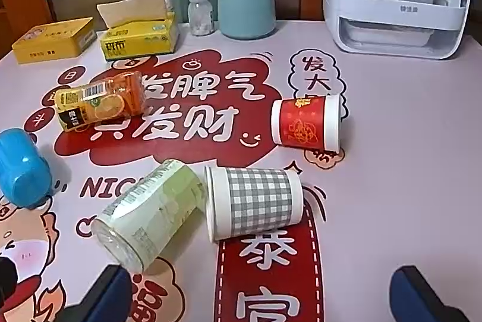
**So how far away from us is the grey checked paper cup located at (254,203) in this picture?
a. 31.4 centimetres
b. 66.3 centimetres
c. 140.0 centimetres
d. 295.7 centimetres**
a. 31.4 centimetres

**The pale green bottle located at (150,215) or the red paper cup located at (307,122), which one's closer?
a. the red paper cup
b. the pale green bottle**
b. the pale green bottle

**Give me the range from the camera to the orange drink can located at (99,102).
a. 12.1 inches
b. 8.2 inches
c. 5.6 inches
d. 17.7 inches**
d. 17.7 inches

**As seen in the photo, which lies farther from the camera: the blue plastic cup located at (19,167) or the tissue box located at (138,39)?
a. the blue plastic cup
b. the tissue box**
b. the tissue box

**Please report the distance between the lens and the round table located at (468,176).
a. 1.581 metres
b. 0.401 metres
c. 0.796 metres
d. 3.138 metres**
b. 0.401 metres

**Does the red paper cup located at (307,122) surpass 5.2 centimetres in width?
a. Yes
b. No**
a. Yes

